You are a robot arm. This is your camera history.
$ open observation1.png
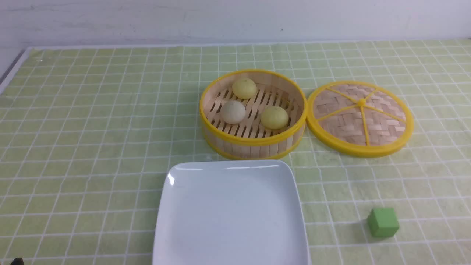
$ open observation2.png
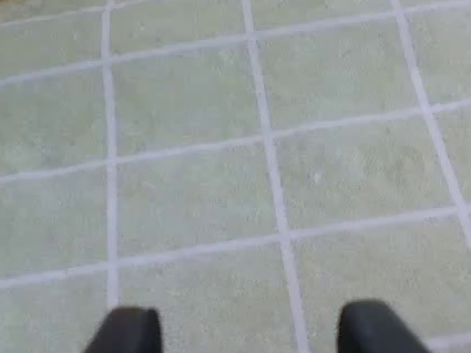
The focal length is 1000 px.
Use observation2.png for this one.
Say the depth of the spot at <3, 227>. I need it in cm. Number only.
26.8
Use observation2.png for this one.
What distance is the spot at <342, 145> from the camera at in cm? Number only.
27.1
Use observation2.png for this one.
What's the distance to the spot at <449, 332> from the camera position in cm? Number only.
23.0
